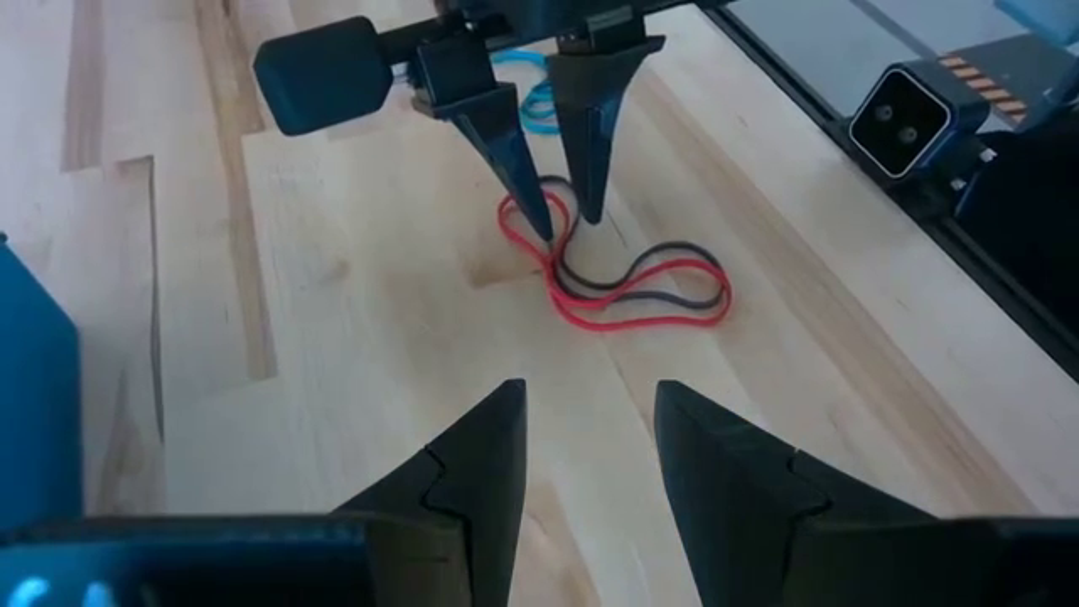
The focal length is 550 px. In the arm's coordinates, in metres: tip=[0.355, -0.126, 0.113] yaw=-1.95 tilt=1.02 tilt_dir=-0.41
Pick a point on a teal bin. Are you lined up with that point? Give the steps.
Teal bin: pixel (39, 338)
Going straight down, the gripper lands at: (559, 547)
Offset right in the image ~ -0.190 m
Offset up in the image ~ 0.059 m
Image right, in the arm's axes = (cos(yaw), sin(yaw)) = (cos(-1.95), sin(-1.95)) = (-0.370, -0.929)
Image up, in the arm's axes = (-sin(yaw), cos(yaw)) = (0.929, -0.370)
Move = offset right * image right + offset up * image up = -0.190 * (-0.370, -0.929) + 0.059 * (0.929, -0.370) = (0.125, 0.155) m
Target = tip + move = (0.355, -0.126) + (0.125, 0.155) = (0.480, 0.029) m
Distance to move = sqrt(0.125**2 + 0.155**2) = 0.199 m
Lined up (within 0.02 m)? 0.199 >= 0.02, so no
